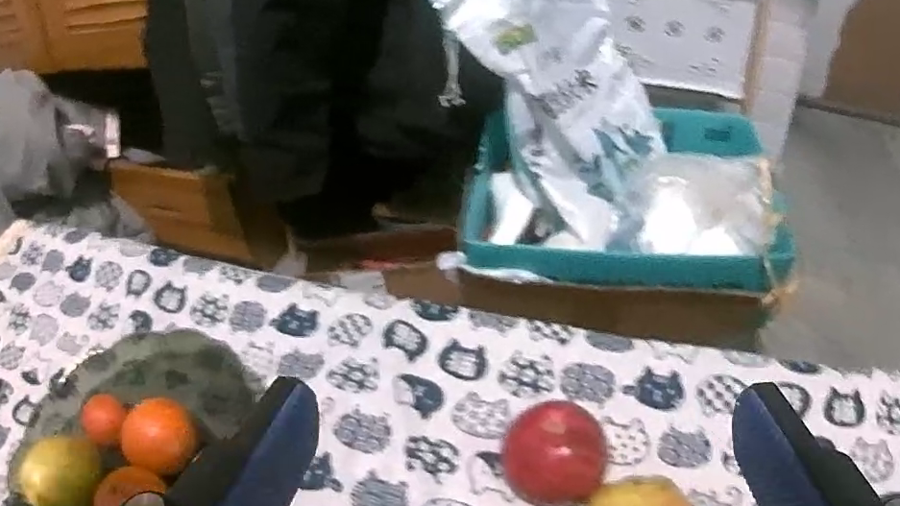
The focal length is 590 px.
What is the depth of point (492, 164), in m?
0.738
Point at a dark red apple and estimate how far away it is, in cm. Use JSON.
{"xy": [551, 449], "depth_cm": 35.0}
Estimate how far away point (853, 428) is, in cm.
39.7
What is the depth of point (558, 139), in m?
0.631
